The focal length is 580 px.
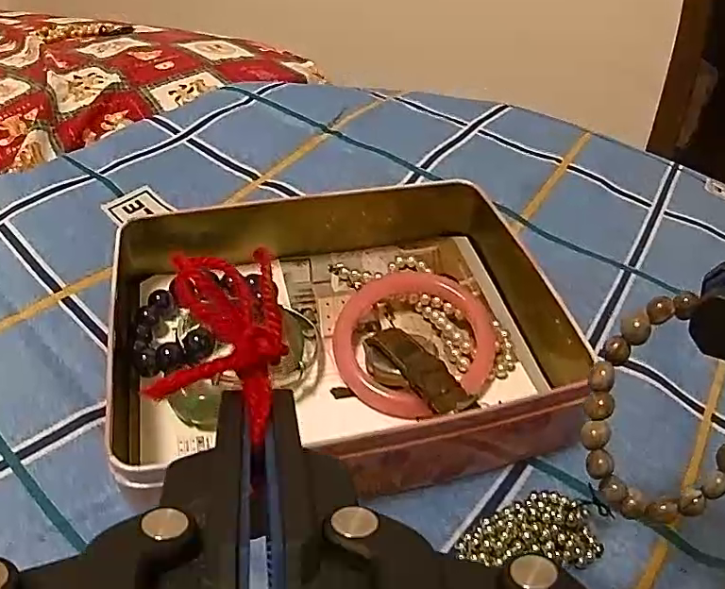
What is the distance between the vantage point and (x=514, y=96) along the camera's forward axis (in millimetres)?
1312

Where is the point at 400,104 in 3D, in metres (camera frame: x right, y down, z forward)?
(0.035, -0.154, 0.459)

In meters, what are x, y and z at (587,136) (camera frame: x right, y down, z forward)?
(0.192, -0.126, 0.446)

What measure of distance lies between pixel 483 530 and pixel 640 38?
3.998ft

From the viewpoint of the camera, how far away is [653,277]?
33.3 centimetres

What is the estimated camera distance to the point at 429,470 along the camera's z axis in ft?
0.74

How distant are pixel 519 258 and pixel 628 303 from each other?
88mm

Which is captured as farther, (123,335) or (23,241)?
(23,241)

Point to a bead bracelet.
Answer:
(602, 411)

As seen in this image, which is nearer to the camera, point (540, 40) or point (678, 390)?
point (678, 390)

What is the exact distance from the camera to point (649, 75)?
1127mm

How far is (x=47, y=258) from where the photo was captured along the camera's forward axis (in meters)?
0.30

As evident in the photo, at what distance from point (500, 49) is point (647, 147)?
1.368ft

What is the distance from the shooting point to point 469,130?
0.44m

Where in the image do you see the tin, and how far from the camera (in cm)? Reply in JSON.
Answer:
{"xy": [495, 256], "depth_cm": 31.4}

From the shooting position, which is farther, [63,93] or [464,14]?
[464,14]

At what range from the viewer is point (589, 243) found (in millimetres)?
355

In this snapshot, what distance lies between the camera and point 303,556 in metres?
0.08

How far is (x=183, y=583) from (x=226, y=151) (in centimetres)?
36.6

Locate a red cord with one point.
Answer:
(234,307)
